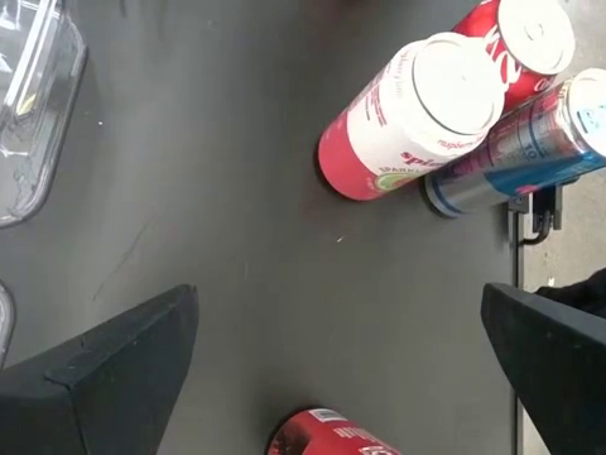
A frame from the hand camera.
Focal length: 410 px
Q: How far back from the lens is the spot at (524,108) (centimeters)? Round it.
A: 24
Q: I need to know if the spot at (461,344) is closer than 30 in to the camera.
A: Yes
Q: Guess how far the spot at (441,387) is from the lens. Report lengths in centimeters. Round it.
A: 31
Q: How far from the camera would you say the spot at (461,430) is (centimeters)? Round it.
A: 31
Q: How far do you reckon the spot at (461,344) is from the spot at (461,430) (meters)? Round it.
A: 0.06
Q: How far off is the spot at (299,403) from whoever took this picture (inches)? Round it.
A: 11
